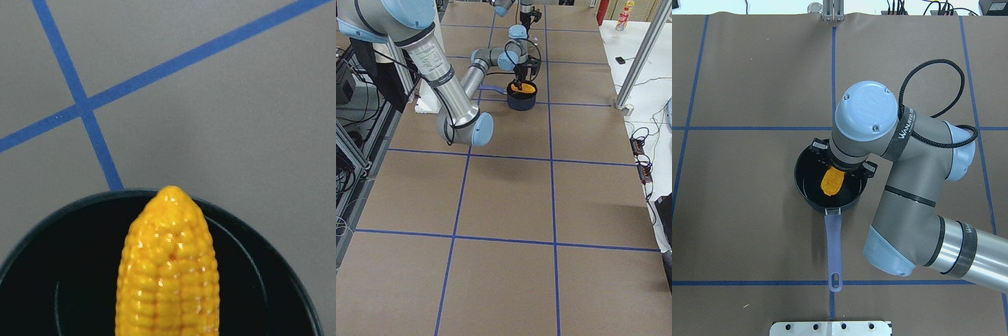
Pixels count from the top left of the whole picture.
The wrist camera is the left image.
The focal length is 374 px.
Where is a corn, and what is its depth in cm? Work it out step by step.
Pixel: (169, 290)
Endpoints: (117, 278), (219, 278)
Span in pixels = 219 − 117 = 102 px
True span ≈ 4.0 cm
Distance = focal length × true span / span in pixels = 374 × 4.0 / 102 = 14.7 cm
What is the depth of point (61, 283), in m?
0.269
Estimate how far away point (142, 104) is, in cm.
27.3
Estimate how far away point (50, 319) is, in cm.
26.4
